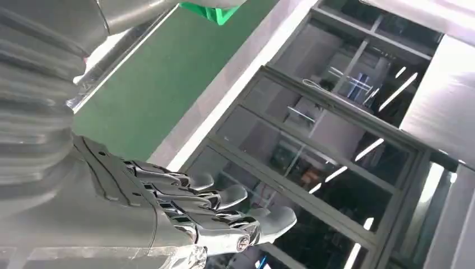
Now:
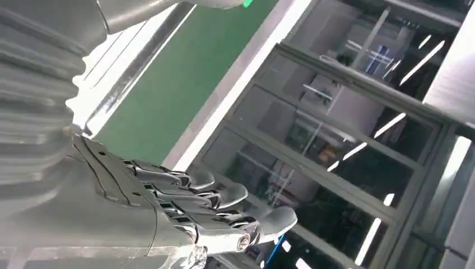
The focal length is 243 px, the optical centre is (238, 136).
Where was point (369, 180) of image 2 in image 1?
[349, 204]
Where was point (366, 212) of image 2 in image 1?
[346, 236]
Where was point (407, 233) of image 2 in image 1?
[386, 259]
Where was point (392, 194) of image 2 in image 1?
[372, 218]
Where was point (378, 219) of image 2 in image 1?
[358, 244]
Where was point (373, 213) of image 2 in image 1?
[353, 237]
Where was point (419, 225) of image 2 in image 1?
[397, 250]
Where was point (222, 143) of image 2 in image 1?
[203, 161]
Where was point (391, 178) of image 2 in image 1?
[371, 202]
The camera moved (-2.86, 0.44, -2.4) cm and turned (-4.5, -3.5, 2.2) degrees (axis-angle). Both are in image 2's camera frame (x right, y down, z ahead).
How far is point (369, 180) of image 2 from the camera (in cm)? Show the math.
Same point in image 1: (349, 204)
Lens distortion: small
With the camera's turn undone = (349, 204) rotated by (4.5, 3.5, -2.2) degrees = (367, 181)
Disparity in x = 367 - 369 = -2 px, too small to triangulate
Depth ~ 282.0 cm
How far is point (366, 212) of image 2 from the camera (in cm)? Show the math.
Same point in image 1: (346, 236)
Lens distortion: small
With the camera's turn undone = (346, 236) rotated by (4.5, 3.5, -2.2) degrees = (364, 212)
Disparity in x = 364 - 366 = -2 px, too small to triangulate
Depth ~ 270.8 cm
